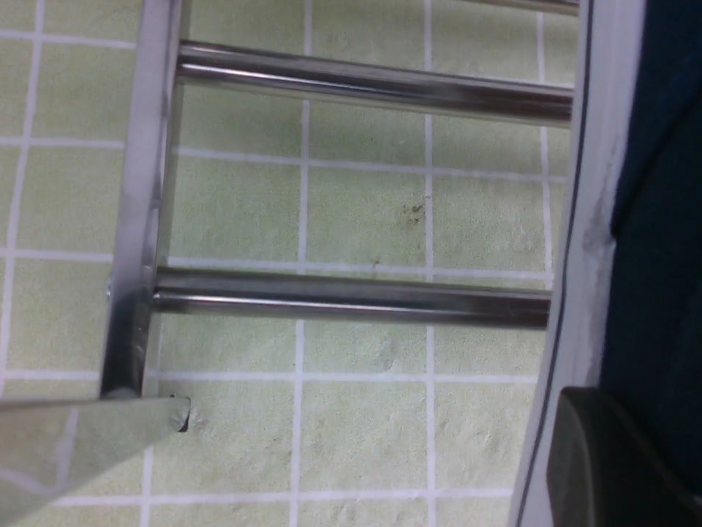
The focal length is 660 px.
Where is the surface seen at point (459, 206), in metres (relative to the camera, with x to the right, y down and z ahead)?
(0.042, -0.022, 0.253)

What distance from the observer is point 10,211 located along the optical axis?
0.740 feet

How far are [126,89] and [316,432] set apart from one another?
0.140 metres

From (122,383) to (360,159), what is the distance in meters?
0.132

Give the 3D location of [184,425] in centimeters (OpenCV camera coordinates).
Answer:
(-5.4, 5.3, 21.5)

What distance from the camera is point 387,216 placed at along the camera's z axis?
0.247 meters

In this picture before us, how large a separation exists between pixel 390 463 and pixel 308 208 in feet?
0.313

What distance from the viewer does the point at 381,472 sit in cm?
22.8

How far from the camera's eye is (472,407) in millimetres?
238

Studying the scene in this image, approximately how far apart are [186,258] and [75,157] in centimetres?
5.2

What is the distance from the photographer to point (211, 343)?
0.227m

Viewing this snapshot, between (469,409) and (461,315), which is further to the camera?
(469,409)

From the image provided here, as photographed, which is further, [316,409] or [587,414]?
[316,409]

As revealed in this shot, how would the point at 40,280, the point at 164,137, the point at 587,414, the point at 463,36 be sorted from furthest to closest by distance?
the point at 463,36 > the point at 40,280 > the point at 164,137 > the point at 587,414

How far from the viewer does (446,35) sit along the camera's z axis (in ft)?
0.874

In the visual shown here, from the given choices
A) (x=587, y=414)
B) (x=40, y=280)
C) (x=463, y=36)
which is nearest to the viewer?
(x=587, y=414)

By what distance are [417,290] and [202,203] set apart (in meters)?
0.104

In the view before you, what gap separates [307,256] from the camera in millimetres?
239

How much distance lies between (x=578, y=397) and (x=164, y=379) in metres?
0.153

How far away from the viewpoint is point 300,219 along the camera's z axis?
242 mm

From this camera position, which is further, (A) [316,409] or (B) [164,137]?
(A) [316,409]

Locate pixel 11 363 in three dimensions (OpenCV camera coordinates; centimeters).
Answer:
(-11.0, 3.2, 21.6)

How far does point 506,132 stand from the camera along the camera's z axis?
0.262 meters
